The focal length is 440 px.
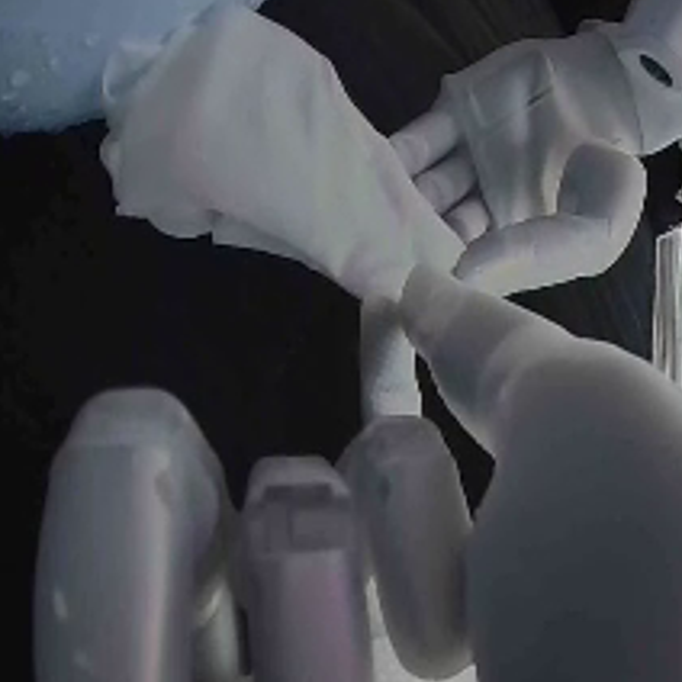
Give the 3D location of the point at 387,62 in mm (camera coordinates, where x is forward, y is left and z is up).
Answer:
(1013, -85, 553)

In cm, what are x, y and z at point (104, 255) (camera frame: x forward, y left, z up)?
(56.1, 32.2, 9.6)

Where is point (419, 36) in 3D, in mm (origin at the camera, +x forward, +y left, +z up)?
(1133, -181, 698)

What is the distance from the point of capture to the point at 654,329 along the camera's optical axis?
182.3cm

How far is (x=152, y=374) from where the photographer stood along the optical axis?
0.559 meters

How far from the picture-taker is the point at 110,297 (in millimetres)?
554

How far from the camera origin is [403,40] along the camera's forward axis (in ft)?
3.553

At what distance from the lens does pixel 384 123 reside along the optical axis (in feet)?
3.086

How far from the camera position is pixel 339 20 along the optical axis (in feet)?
3.105

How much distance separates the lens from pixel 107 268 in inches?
22.08

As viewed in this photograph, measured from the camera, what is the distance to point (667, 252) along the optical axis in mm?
2066

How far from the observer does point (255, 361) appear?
64.7 cm
